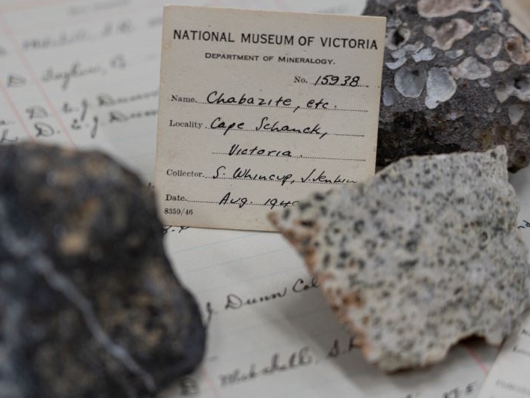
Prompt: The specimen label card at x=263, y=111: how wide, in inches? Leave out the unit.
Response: 2.8

